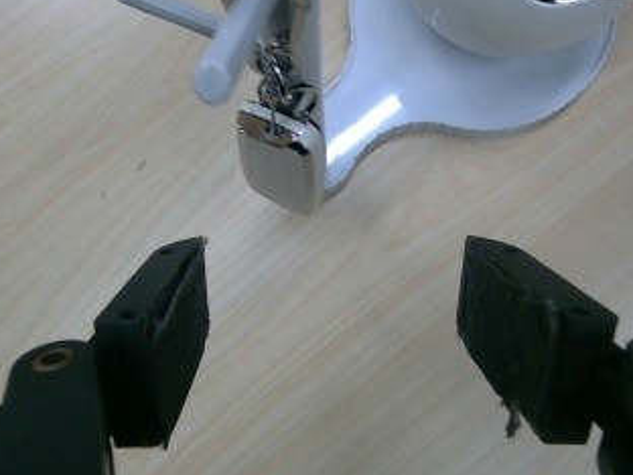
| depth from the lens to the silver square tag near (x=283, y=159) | 0.184 metres. |
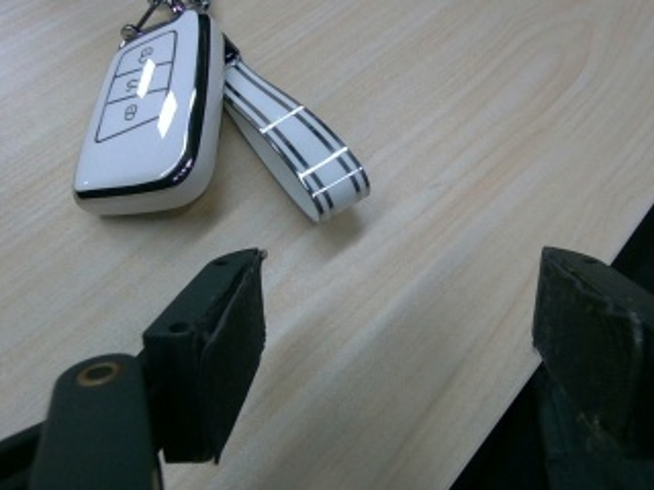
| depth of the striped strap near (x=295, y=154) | 0.126 metres. |
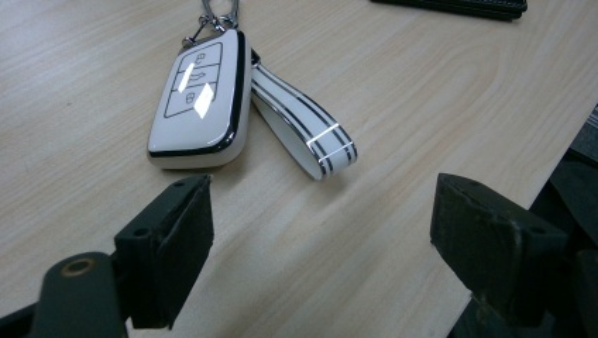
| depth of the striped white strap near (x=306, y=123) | 0.123 metres. |
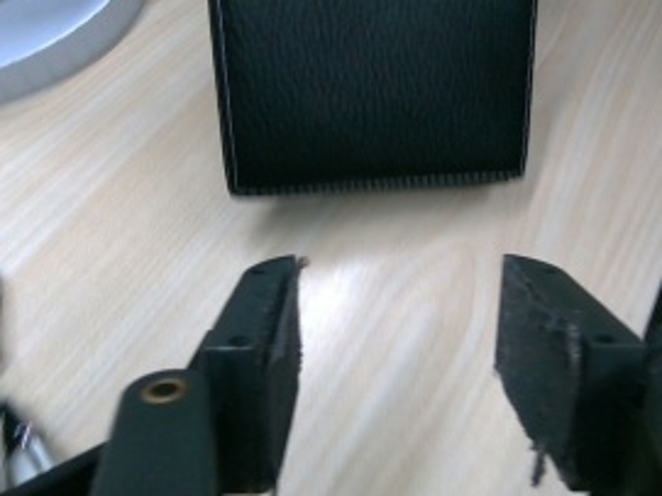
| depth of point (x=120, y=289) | 0.178 metres. |
